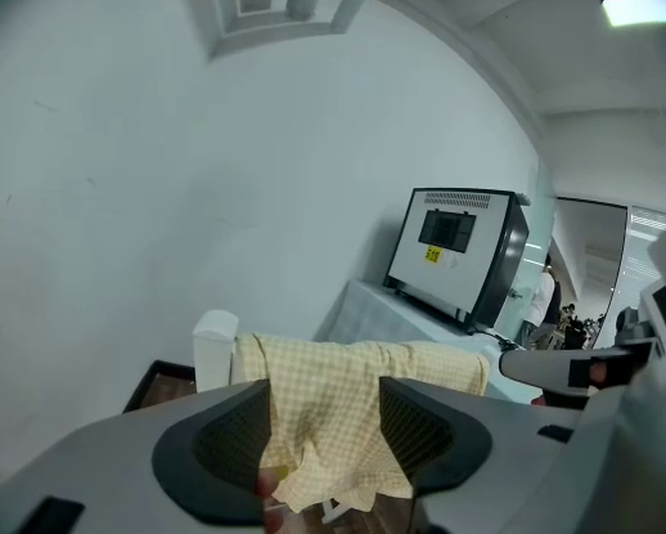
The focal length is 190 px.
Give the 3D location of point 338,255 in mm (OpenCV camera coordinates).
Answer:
(28, -56, 931)

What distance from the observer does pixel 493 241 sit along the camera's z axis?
508 millimetres

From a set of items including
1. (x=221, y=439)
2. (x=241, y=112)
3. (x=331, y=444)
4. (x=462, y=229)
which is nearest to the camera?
(x=221, y=439)

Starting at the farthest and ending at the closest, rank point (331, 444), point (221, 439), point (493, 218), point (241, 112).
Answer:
point (241, 112) > point (493, 218) > point (331, 444) > point (221, 439)

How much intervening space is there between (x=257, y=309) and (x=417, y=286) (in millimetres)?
711

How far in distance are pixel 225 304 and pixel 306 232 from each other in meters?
0.500

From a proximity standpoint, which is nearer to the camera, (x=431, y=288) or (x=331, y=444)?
(x=331, y=444)

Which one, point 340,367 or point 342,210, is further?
point 342,210

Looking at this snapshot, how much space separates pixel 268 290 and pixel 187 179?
0.599 meters

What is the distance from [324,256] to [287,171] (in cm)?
41.2

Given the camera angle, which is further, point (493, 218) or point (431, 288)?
point (431, 288)

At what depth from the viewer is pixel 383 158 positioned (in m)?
0.888

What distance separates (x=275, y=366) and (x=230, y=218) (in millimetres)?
794

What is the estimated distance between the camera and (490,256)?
1.670 ft

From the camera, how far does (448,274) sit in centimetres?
62.2

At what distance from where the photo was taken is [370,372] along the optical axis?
13.5cm

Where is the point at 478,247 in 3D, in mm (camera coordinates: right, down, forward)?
(468, -69, 545)

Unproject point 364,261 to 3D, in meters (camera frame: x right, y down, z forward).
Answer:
(0.160, -0.027, 0.979)

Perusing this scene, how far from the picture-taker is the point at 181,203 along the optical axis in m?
0.672

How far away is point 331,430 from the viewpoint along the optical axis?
0.116m

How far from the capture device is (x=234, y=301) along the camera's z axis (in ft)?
2.705

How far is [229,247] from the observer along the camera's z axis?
774 millimetres

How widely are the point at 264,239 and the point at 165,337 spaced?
708 millimetres
